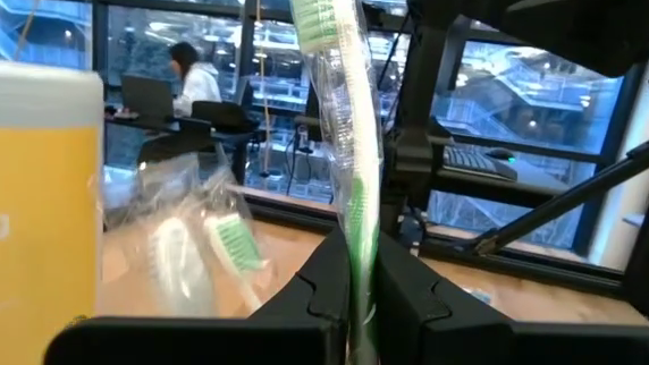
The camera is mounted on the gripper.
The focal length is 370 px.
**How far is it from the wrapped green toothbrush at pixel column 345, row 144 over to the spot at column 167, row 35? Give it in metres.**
3.944

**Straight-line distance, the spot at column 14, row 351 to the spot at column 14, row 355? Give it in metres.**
0.002

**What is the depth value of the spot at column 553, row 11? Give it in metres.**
0.177

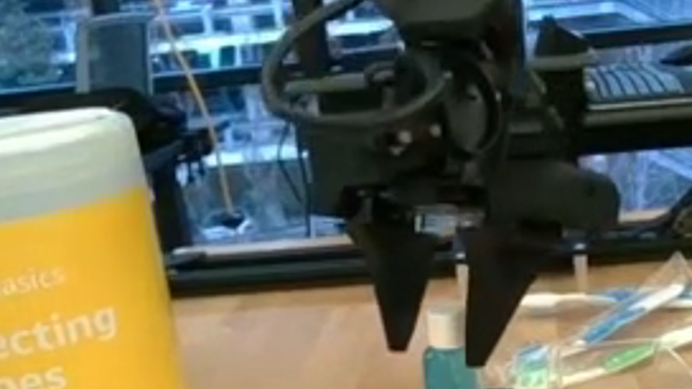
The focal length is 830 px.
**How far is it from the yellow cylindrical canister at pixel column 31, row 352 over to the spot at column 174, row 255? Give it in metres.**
0.576

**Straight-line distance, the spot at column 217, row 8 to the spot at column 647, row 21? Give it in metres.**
1.763

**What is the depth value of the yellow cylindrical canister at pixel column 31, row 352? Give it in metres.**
0.328

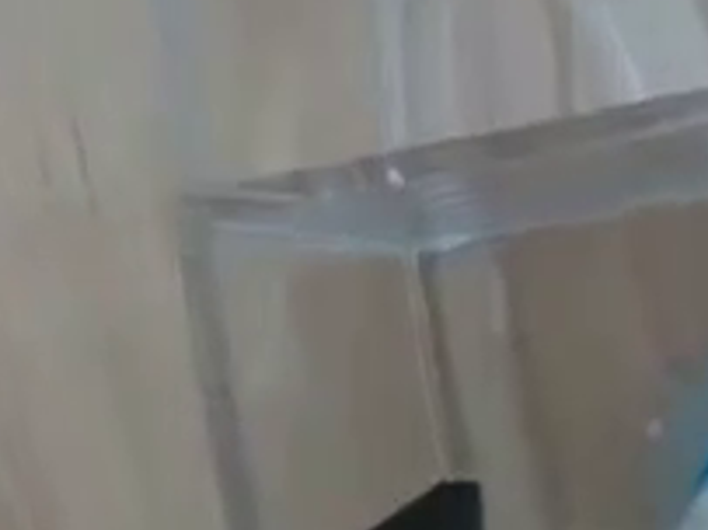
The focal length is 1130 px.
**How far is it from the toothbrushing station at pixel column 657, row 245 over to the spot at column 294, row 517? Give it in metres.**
0.068

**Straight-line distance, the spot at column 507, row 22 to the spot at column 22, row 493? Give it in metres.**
0.101

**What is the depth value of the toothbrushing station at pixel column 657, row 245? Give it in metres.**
0.162

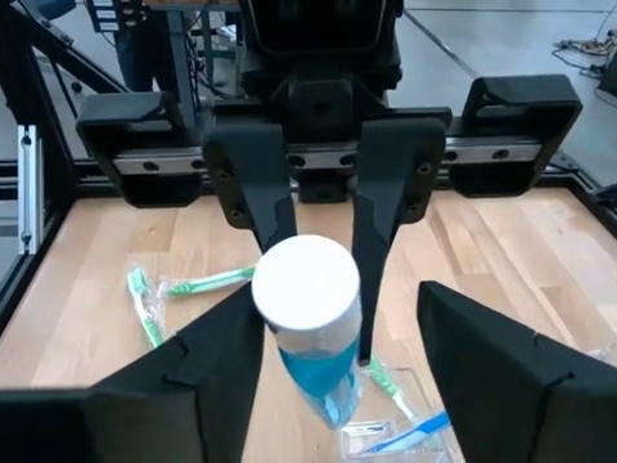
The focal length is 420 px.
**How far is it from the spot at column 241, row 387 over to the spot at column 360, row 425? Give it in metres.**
0.306

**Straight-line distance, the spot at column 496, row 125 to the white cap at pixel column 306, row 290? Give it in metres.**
0.123

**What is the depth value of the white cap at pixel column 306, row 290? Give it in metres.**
0.087

